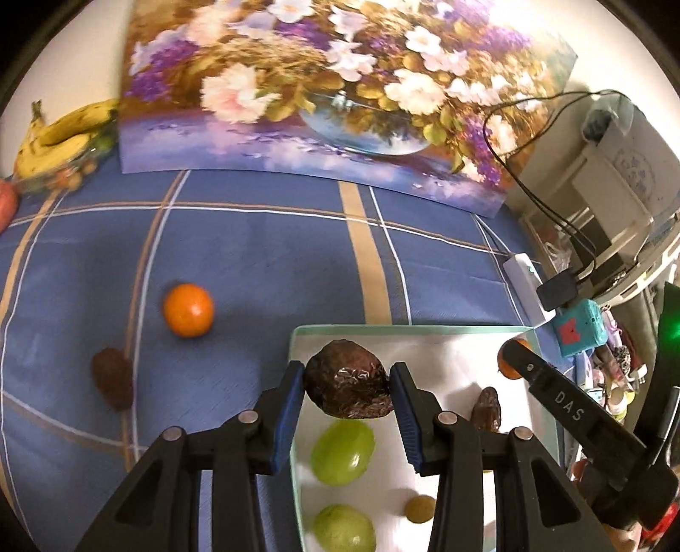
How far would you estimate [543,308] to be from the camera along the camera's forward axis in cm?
30.4

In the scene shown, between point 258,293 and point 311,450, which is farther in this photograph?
point 258,293

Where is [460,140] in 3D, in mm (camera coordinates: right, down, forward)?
(158, -214, 283)

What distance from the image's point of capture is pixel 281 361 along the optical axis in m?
0.187

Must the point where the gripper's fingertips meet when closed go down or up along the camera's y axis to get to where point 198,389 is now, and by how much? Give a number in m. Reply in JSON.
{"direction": "down", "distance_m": 0.030}

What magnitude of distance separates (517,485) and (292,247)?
0.233 m

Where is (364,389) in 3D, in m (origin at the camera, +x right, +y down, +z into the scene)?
(0.009, 0.040, 0.109)

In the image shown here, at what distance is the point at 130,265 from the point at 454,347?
1.042 ft

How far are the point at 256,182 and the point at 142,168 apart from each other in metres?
0.158

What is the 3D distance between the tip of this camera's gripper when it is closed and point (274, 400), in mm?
53

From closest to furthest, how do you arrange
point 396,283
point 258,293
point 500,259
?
point 258,293 → point 396,283 → point 500,259

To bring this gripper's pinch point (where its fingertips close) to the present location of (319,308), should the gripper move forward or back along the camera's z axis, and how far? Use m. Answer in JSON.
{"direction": "forward", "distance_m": 0.083}

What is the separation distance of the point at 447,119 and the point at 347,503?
0.415 metres

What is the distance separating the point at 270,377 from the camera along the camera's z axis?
179mm

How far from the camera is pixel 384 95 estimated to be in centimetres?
22.8

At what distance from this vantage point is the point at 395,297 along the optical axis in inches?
9.54

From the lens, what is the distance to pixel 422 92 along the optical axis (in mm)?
227

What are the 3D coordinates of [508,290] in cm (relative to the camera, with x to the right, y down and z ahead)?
(24.2, -1.1, 32.9)

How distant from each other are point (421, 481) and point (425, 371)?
0.099 m

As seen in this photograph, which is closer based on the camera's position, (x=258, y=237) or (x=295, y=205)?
(x=258, y=237)

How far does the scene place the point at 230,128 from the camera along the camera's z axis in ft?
0.736

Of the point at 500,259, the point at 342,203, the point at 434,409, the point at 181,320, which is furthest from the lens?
the point at 500,259

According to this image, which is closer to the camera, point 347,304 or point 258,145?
point 347,304

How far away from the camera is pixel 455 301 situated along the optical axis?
10.68 inches

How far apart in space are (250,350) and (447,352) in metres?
0.180

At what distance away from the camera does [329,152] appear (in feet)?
0.907

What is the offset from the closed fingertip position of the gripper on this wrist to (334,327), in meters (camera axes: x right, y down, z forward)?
(-0.006, -0.014, 0.053)
